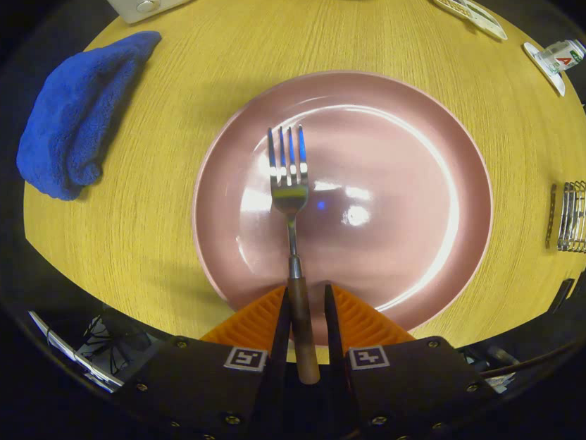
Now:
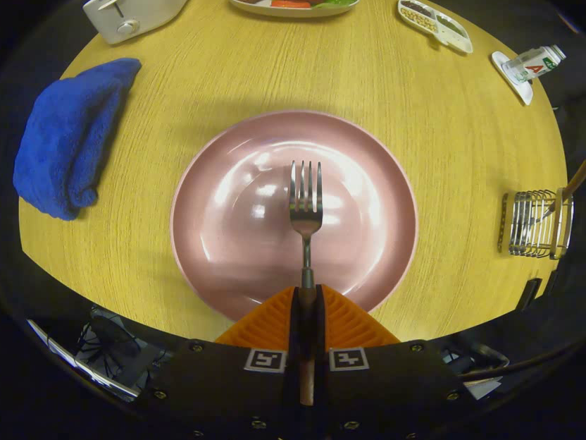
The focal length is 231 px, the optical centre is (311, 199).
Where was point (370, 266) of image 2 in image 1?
[429, 262]
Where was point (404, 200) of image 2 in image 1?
[474, 183]
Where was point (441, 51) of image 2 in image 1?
[478, 35]
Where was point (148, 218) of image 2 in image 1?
[157, 197]
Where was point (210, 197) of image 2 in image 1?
[233, 175]
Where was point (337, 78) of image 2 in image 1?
[381, 47]
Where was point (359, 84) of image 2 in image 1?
[405, 55]
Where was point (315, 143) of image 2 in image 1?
[366, 109]
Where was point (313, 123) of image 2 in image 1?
[364, 85]
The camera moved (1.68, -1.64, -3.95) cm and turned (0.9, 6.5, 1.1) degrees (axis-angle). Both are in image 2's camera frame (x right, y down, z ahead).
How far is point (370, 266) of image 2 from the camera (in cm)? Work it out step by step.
In image 1: (429, 262)
Lens distortion: too large to triangulate
Estimated depth ≈ 20.0 cm
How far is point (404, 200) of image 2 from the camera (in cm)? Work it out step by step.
In image 1: (474, 183)
Lens distortion: too large to triangulate
Estimated depth ≈ 20.0 cm
